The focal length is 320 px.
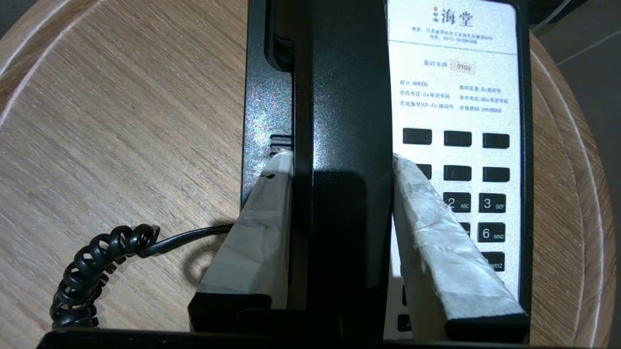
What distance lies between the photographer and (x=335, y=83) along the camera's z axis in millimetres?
102

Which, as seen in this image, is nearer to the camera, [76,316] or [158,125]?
[76,316]

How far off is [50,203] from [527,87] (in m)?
0.27

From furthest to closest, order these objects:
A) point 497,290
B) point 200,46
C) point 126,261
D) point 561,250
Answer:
point 561,250 → point 200,46 → point 126,261 → point 497,290

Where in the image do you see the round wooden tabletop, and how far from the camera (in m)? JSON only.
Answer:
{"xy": [121, 120], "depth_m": 0.181}

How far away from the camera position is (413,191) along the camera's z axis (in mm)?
91

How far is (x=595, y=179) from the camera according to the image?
0.727ft

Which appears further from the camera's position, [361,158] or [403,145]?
[403,145]

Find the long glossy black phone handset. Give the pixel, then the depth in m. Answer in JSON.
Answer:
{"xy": [342, 97], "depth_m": 0.102}

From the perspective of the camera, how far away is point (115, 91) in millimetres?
183

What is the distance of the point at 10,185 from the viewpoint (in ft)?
0.55

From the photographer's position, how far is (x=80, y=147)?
17.5 centimetres

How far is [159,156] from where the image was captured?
0.18 metres

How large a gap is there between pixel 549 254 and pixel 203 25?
11.23 inches

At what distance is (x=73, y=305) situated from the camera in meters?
0.16

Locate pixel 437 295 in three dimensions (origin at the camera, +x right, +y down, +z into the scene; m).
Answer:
(0.024, 0.022, 0.061)

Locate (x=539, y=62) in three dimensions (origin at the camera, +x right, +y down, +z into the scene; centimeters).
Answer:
(16.0, -8.4, 21.8)

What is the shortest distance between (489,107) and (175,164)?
176 millimetres
